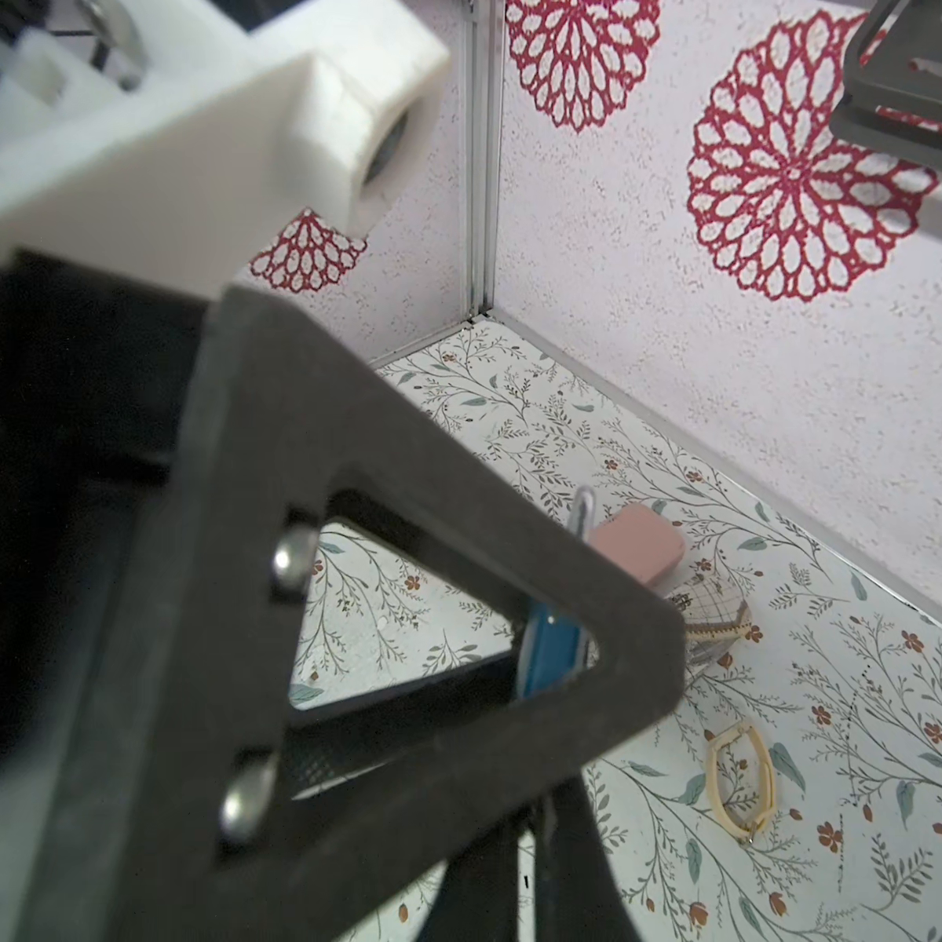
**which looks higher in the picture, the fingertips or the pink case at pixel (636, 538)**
the pink case at pixel (636, 538)

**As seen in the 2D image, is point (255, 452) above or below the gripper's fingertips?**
above

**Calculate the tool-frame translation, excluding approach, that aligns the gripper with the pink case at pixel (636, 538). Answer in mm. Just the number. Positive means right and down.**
[103, 193]

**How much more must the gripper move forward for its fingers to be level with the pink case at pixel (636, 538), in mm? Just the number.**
341

